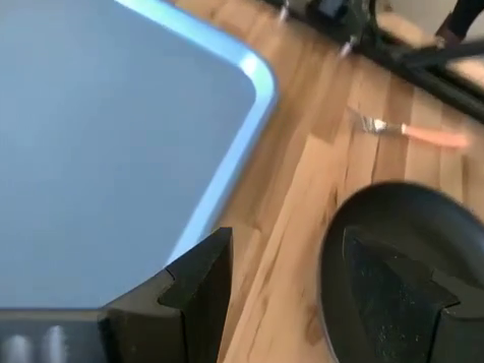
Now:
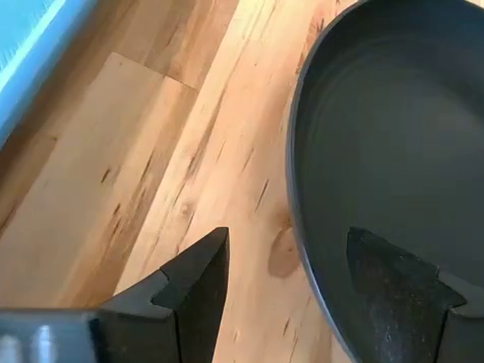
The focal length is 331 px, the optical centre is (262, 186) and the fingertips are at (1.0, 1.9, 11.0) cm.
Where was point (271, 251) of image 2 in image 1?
[306, 328]
